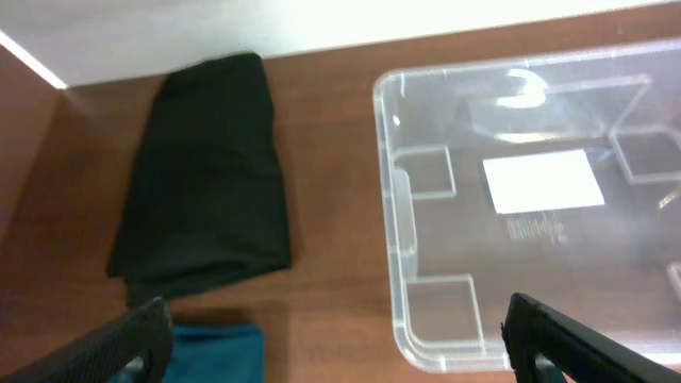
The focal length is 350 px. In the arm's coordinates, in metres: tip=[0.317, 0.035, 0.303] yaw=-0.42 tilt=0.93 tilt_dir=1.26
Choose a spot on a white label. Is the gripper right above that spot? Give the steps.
White label: at (545, 181)
Going straight down, the gripper lands at: (379, 353)
Offset right in the image: about 0.212 m
Offset up in the image: about 0.193 m
Image right, in the arm's axes = (cos(yaw), sin(yaw)) = (cos(-0.42), sin(-0.42)) = (0.913, -0.408)
Image up, in the arm's axes = (-sin(yaw), cos(yaw)) = (0.408, 0.913)
Move = offset right * image right + offset up * image up = 0.212 * (0.913, -0.408) + 0.193 * (0.408, 0.913) = (0.272, 0.090) m
Target = tip + move = (0.317, 0.035) + (0.272, 0.090) = (0.589, 0.125) m
Length of the move = sqrt(0.272^2 + 0.090^2) = 0.287 m
Lined up (within 0.02 m)? 0.287 >= 0.02, so no
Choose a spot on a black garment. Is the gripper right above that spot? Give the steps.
Black garment: at (202, 238)
Going straight down, the gripper lands at: (379, 353)
Offset right in the image: about -0.202 m
Offset up in the image: about 0.120 m
Image right, in the arm's axes = (cos(yaw), sin(yaw)) = (cos(-0.42), sin(-0.42)) = (0.913, -0.408)
Image up, in the arm's axes = (-sin(yaw), cos(yaw)) = (0.408, 0.913)
Move = offset right * image right + offset up * image up = -0.202 * (0.913, -0.408) + 0.120 * (0.408, 0.913) = (-0.135, 0.192) m
Target = tip + move = (0.317, 0.035) + (-0.135, 0.192) = (0.182, 0.227) m
Length of the move = sqrt((-0.135)^2 + 0.192^2) = 0.235 m
Lined up (within 0.02 m)? 0.235 >= 0.02, so no
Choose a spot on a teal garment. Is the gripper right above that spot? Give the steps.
Teal garment: at (218, 352)
Going straight down, the gripper lands at: (379, 353)
Offset right in the image: about -0.161 m
Offset up in the image: about -0.002 m
Image right, in the arm's axes = (cos(yaw), sin(yaw)) = (cos(-0.42), sin(-0.42)) = (0.913, -0.408)
Image up, in the arm's axes = (-sin(yaw), cos(yaw)) = (0.408, 0.913)
Move = offset right * image right + offset up * image up = -0.161 * (0.913, -0.408) + (-0.002) * (0.408, 0.913) = (-0.148, 0.064) m
Target = tip + move = (0.317, 0.035) + (-0.148, 0.064) = (0.169, 0.099) m
Length of the move = sqrt((-0.148)^2 + 0.064^2) = 0.161 m
Lined up (within 0.02 m)? 0.161 >= 0.02, so no
